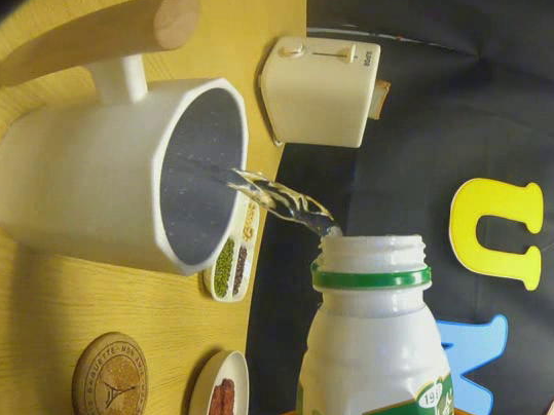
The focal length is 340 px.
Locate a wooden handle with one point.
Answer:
(103, 32)

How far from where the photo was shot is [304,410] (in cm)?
9.5

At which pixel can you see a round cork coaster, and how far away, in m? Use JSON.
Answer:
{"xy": [110, 386], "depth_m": 0.183}

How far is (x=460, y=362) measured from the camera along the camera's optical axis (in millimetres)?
609

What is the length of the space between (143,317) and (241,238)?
0.755ft

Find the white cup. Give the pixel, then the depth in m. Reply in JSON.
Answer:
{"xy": [113, 176], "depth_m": 0.079}

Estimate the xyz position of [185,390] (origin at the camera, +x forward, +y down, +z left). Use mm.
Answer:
(314, 217, 118)

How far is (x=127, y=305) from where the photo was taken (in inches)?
9.08

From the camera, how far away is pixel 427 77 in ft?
2.919

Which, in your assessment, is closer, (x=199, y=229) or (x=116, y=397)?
(x=199, y=229)

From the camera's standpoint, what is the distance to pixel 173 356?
30.0cm

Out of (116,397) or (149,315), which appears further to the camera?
(149,315)

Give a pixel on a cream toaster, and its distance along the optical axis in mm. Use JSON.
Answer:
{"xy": [319, 88], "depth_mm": 451}

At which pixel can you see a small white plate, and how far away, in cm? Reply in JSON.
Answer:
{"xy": [218, 404], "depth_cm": 31.7}

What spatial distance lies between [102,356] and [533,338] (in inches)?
35.24

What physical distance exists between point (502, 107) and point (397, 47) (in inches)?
15.70

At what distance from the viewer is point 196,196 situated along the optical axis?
131 millimetres

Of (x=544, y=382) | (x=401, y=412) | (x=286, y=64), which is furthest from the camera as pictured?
(x=544, y=382)

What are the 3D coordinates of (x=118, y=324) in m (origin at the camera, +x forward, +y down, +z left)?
(0.215, 0.085, 0.122)

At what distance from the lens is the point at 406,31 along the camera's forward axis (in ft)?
3.008

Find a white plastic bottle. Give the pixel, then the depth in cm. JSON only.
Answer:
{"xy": [375, 381], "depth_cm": 8.0}

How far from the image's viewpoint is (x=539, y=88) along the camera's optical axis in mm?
853

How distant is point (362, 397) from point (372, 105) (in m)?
0.564
